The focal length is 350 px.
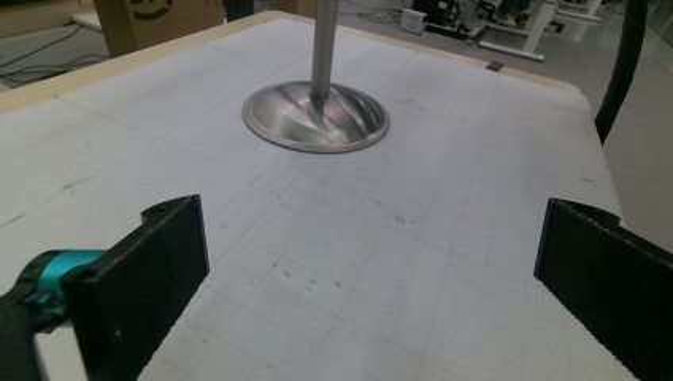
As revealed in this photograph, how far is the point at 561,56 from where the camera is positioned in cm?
261.4

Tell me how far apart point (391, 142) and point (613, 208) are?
19.9 cm

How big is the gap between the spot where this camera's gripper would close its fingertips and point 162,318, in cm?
6.5

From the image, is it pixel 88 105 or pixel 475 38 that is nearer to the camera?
pixel 88 105

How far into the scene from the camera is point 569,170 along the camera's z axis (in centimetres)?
33.2

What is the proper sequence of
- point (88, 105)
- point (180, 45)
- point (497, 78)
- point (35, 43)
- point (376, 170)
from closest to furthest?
point (376, 170) < point (88, 105) < point (180, 45) < point (497, 78) < point (35, 43)

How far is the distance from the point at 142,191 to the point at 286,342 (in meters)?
0.153

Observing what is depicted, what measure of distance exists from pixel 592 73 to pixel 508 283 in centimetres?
283.8

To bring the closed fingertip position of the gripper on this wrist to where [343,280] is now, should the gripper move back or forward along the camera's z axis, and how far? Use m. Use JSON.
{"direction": "forward", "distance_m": 0.092}

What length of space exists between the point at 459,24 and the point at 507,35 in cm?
52.6

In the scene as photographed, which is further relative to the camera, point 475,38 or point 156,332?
point 475,38

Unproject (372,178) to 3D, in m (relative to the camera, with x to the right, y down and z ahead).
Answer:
(0.029, -0.010, 0.287)

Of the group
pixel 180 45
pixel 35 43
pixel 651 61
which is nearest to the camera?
pixel 180 45

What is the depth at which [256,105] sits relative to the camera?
1.138ft

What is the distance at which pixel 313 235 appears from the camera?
0.230 meters

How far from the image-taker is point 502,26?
111.93 inches

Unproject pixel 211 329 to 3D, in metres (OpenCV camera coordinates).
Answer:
(-0.063, 0.070, 0.174)

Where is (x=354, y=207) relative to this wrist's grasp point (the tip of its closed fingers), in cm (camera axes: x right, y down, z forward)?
(0.4, 0.5, 14.3)

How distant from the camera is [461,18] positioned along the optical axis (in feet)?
8.566

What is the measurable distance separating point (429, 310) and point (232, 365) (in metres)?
0.109

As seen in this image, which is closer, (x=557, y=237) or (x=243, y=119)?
(x=557, y=237)

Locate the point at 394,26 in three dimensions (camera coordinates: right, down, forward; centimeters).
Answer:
(44.5, -127.2, 265.3)

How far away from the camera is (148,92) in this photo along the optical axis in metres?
0.355

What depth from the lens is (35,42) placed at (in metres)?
1.738

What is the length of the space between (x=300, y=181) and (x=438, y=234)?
0.111 m

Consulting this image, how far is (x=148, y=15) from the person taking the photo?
1.298 m

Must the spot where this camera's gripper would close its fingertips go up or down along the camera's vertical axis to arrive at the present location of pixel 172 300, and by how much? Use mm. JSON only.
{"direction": "down", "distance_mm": 17}
